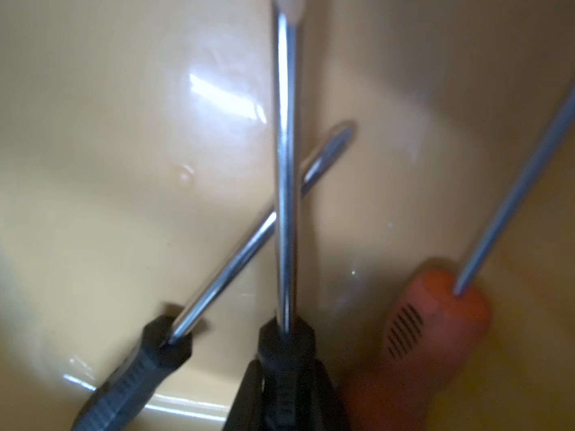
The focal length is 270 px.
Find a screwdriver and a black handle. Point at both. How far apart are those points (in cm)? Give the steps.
Screwdriver: at (160, 353), depth ≈ 8.6 cm
Black handle: at (117, 400), depth ≈ 9.2 cm
Difference across the image ≈ 2.4 cm
Depth difference = 9.2 - 8.6 = 0.6 cm
Total distance = √(difference across the image² + depth difference²) = √(2.4² + 0.6²) = 2.5 cm
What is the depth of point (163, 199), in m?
0.07
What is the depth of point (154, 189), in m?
0.07
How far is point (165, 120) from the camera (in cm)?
6.2
